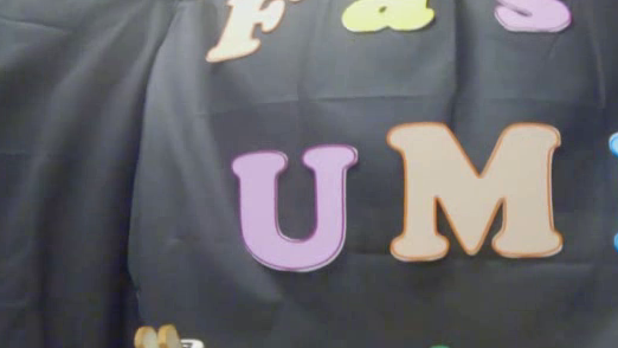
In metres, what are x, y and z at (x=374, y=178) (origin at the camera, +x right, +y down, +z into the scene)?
(0.137, 0.009, 0.815)

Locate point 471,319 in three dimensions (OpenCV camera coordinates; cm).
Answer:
(31.7, 32.5, 66.4)

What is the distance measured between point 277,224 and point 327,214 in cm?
12.5

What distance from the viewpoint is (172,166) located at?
1.059 m

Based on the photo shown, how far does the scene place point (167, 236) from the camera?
3.341ft

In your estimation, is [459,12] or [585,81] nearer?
[585,81]

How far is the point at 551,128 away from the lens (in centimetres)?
68.7

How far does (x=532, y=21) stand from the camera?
0.761 meters

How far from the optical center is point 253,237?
0.902 m

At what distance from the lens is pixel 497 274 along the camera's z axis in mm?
665

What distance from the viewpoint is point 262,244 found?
890mm

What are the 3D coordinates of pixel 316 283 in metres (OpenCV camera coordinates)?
(0.012, 0.270, 0.815)

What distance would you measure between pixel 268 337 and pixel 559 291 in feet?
2.180

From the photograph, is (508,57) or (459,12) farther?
(459,12)

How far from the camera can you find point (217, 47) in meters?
1.117

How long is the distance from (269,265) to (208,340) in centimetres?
30.0

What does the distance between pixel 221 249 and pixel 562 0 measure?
3.643 feet

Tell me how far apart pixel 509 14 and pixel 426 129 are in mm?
414

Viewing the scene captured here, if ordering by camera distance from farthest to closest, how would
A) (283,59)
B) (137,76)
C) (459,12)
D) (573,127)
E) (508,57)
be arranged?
1. (137,76)
2. (283,59)
3. (459,12)
4. (508,57)
5. (573,127)

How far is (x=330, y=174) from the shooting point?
33.72 inches

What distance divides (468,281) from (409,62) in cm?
57.7

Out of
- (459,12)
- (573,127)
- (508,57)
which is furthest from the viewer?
(459,12)

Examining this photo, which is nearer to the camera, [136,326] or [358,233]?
[358,233]
